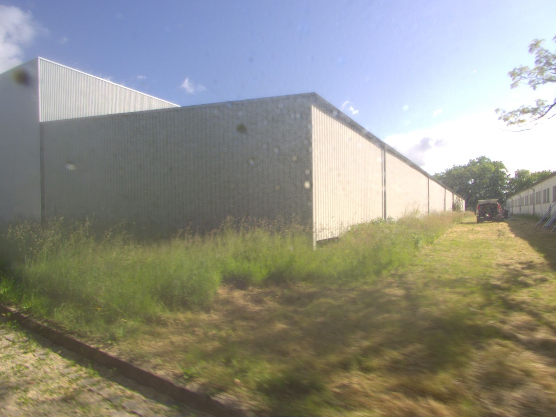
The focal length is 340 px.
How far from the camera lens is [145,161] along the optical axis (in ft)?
41.8

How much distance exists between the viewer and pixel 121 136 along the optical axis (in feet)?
44.2

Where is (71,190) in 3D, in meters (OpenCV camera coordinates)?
(-9.23, -0.78, 15.33)

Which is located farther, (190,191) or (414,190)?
(414,190)

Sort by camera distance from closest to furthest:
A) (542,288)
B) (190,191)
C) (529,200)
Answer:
(542,288) < (190,191) < (529,200)

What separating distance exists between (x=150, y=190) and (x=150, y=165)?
0.91m

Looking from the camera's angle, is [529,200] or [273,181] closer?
[273,181]

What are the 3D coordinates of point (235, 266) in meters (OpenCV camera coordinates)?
(-0.77, 1.01, 6.13)

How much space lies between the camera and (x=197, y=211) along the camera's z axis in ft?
37.5

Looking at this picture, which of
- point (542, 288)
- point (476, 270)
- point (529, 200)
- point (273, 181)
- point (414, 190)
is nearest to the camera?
point (542, 288)

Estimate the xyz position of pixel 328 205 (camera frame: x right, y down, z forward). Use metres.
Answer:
(1.53, -0.08, 10.22)

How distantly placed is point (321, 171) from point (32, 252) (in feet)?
24.1

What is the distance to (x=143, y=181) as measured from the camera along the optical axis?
42.1 feet

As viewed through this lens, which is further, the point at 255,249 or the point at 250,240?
the point at 250,240

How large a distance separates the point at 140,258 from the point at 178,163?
21.0 feet

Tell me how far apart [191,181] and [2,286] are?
245 inches

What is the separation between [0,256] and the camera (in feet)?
28.3

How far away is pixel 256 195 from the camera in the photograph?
10.2m

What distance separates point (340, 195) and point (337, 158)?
44.4 inches

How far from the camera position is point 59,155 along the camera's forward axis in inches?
623

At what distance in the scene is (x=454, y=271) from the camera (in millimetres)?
7322

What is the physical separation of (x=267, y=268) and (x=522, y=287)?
14.9 feet

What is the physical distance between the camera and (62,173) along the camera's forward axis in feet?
51.6
